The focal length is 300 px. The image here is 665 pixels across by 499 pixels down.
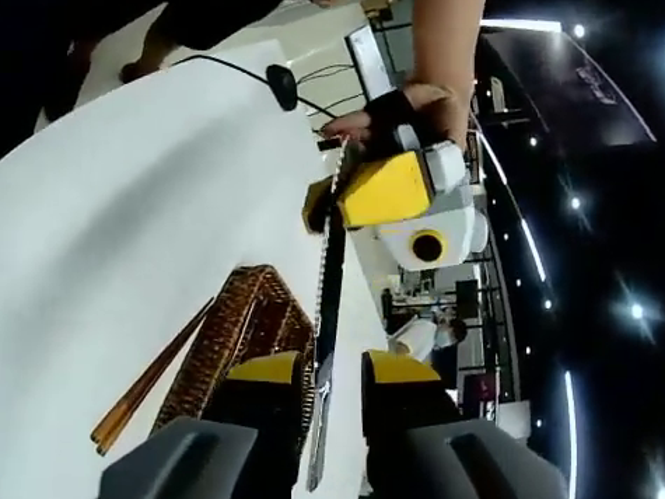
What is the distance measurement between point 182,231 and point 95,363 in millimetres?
178

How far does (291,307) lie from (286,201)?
0.651 ft

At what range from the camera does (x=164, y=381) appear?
0.842 feet

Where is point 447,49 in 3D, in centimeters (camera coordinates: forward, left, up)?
(19.8, -10.1, 16.9)

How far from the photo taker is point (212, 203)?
0.353 metres

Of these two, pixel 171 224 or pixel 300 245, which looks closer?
pixel 171 224

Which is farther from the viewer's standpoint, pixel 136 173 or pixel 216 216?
pixel 216 216

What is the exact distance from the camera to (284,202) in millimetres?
521

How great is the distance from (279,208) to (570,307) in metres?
4.371

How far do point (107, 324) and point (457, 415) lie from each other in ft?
0.907

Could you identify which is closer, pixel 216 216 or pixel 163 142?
pixel 163 142

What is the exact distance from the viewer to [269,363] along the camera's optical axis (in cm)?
10.0

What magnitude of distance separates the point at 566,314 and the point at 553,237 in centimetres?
115.3

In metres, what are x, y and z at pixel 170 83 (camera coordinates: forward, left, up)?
(0.274, 0.196, 0.194)

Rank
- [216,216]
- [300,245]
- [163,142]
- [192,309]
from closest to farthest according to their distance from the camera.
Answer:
[163,142], [192,309], [216,216], [300,245]

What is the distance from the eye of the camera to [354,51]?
54.8 centimetres

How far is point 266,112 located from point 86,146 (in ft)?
1.130

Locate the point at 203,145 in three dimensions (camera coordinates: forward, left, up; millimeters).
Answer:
(337, 166, 131)

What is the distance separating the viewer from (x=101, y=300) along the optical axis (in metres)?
0.204

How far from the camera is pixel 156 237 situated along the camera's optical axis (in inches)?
10.61

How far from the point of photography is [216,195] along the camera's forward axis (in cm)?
35.9

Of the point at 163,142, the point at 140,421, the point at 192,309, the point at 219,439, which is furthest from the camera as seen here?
the point at 192,309

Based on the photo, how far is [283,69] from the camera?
48.3 cm
